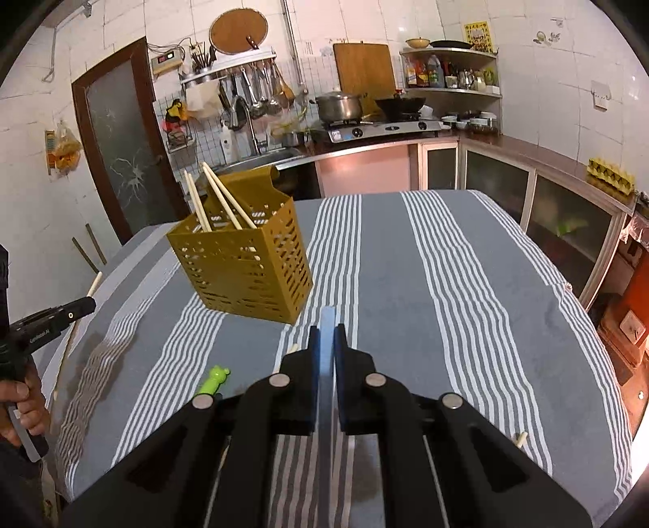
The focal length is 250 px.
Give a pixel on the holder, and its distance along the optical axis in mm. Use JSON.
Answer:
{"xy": [243, 264], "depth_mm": 254}

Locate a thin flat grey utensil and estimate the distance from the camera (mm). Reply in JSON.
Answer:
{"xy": [327, 319], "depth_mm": 127}

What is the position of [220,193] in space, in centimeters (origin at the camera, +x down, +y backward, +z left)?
(-9.0, -27.8, 12.9)

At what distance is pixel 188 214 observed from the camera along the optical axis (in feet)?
5.074

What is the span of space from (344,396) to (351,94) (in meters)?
1.424

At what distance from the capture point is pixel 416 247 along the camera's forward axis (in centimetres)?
36.9

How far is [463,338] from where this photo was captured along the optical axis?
0.748ft

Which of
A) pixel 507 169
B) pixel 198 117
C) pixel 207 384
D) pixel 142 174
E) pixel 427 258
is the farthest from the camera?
pixel 142 174

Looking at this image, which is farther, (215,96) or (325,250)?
(215,96)

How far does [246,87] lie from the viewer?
1.146m

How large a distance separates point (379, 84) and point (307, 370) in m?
1.927

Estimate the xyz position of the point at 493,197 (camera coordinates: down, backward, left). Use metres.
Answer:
(-0.411, -1.194, -0.991)

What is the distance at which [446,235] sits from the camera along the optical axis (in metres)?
0.380

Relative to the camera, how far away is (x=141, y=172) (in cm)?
127.0

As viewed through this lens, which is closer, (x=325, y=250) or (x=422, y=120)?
(x=325, y=250)

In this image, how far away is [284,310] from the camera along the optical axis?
0.922 ft

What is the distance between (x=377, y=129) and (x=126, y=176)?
1.656 metres

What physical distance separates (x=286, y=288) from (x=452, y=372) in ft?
0.637

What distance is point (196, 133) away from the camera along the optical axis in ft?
4.184
